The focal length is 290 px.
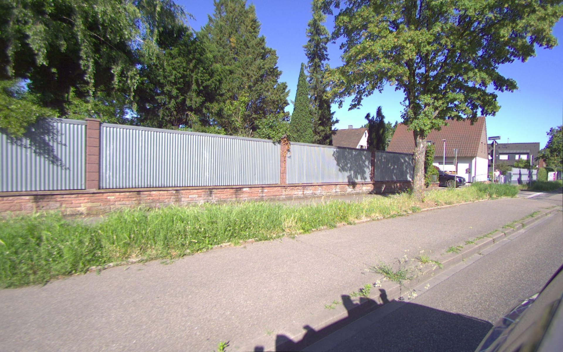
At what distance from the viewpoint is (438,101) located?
10342mm

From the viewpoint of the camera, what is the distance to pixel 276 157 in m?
11.1

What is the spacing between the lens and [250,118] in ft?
85.4

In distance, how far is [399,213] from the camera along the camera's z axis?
8645mm

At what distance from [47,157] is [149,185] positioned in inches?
90.1

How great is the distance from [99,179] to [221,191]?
340cm

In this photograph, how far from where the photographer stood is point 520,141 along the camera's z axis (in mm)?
66053

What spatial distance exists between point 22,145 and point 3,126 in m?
0.64

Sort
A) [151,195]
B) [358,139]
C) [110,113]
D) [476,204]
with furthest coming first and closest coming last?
[358,139]
[110,113]
[476,204]
[151,195]

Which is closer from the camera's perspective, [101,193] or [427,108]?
[101,193]

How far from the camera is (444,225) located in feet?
23.8

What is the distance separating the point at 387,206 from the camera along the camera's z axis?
894cm

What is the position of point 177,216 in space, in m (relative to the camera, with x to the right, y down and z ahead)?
(-1.76, 0.74, 5.08)

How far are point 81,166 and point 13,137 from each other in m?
1.34

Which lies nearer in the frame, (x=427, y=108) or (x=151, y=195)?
(x=151, y=195)

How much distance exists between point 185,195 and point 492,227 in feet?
27.2

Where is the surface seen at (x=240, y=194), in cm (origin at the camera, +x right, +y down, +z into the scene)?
(-125, 69, 983)

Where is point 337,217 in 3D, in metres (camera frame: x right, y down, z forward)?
(1.47, 1.06, 7.17)

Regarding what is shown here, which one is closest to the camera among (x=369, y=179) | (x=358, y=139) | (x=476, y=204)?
(x=476, y=204)

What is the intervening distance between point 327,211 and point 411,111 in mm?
5779

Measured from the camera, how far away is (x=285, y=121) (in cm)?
1136

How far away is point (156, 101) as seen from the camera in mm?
10267

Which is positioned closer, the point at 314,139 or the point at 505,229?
the point at 505,229
